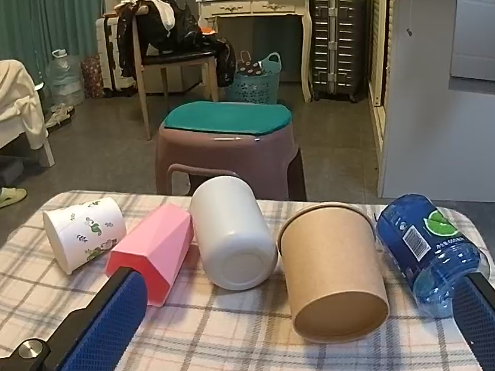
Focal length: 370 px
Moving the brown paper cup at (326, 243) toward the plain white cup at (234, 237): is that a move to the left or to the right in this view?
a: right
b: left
b: left
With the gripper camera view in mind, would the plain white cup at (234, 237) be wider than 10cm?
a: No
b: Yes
a: No
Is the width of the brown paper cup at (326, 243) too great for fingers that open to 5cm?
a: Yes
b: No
a: Yes
